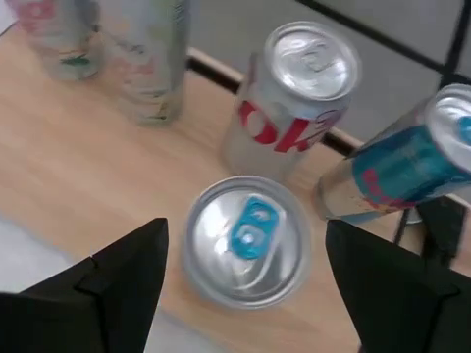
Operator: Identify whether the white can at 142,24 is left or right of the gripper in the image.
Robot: Left.
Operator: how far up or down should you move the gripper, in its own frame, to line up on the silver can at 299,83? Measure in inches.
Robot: Up by 1.7 inches.
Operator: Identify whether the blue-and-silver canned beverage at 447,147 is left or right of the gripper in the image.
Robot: Right.
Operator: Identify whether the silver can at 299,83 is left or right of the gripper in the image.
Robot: Right.
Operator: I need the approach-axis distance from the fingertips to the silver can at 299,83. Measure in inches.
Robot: Around 3.3 inches.
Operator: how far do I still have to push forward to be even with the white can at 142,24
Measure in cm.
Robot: Around 9.5 centimetres.
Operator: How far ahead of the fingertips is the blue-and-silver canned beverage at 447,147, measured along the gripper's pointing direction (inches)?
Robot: Around 2.3 inches.
